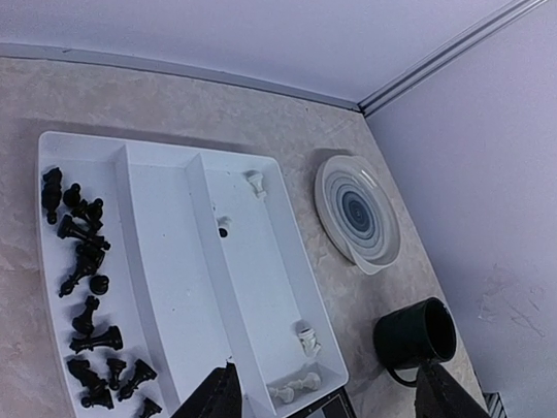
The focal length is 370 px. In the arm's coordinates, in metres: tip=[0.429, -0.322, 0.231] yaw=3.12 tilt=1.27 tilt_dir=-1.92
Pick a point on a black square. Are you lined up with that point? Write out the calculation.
Black square: at (336, 416)
Going straight down, the gripper lands at: (118, 403)
Gap right in the image ~ 0.224 m
Gap up in the image ~ 0.017 m (measured in the arm's xy plane; from this camera angle, the point appears below the landing spot)
Image right, in the arm's axes = (cos(yaw), sin(yaw)) = (cos(3.12), sin(3.12)) = (-1.000, 0.022)
Image up, in the arm's axes = (-sin(yaw), cos(yaw)) = (-0.022, -1.000)
Move = gap right * image right + gap up * image up = 0.224 * (-1.000, 0.022) + 0.017 * (-0.022, -1.000) = (-0.224, -0.012) m
Goal = tip + move = (0.429, -0.322) + (-0.224, -0.012) = (0.205, -0.334) m
Length of the move = sqrt((-0.224)**2 + (-0.012)**2) = 0.224 m
Lined up (within 0.02 m)? 0.224 >= 0.02, so no
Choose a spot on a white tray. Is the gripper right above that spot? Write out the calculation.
White tray: at (196, 299)
Going straight down, the gripper lands at: (118, 403)
Gap right in the image ~ 0.055 m
Gap up in the image ~ 0.107 m
Image right, in the arm's axes = (cos(yaw), sin(yaw)) = (cos(3.12), sin(3.12)) = (-1.000, 0.022)
Image up, in the arm's axes = (-sin(yaw), cos(yaw)) = (-0.022, -1.000)
Move = gap right * image right + gap up * image up = 0.055 * (-1.000, 0.022) + 0.107 * (-0.022, -1.000) = (-0.057, -0.106) m
Goal = tip + move = (0.429, -0.322) + (-0.057, -0.106) = (0.372, -0.428) m
Length of the move = sqrt((-0.057)**2 + (-0.106)**2) = 0.120 m
Lined up (within 0.02 m)? 0.120 >= 0.02, so no
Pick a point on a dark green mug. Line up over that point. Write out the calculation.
Dark green mug: at (417, 333)
Going straight down, the gripper lands at: (118, 403)
Gap right in the image ~ 0.315 m
Gap up in the image ~ 0.116 m
Image right, in the arm's axes = (cos(yaw), sin(yaw)) = (cos(3.12), sin(3.12)) = (-1.000, 0.022)
Image up, in the arm's axes = (-sin(yaw), cos(yaw)) = (-0.022, -1.000)
Move = gap right * image right + gap up * image up = 0.315 * (-1.000, 0.022) + 0.116 * (-0.022, -1.000) = (-0.318, -0.109) m
Goal = tip + move = (0.429, -0.322) + (-0.318, -0.109) = (0.111, -0.431) m
Length of the move = sqrt((-0.318)**2 + (-0.109)**2) = 0.336 m
Lined up to begin with (within 0.02 m)? 0.336 >= 0.02, so no
